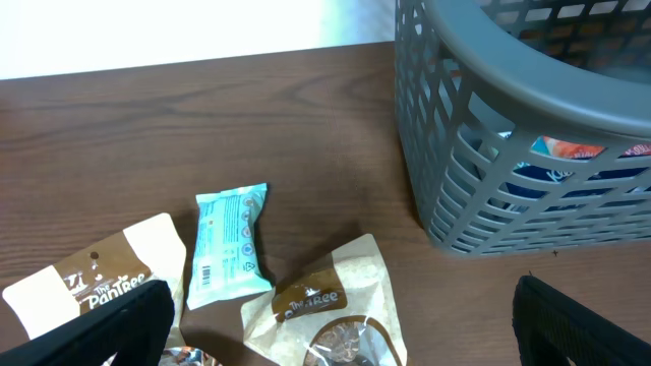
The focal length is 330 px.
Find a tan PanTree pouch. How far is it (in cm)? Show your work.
Location: (321, 321)
Opposite edges: (244, 333), (393, 297)
Apparent span = √((393 − 244)² + (333 − 297)²) = 153 px
Real span ≈ 14.4 cm
Depth = focal length × real span / apparent span = 330 × 14.4 / 153 = 31.1 cm
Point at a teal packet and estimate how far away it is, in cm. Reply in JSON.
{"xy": [227, 278], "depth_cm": 32.8}
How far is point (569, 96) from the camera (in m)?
0.099
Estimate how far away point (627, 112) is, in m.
0.095
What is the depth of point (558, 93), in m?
0.099
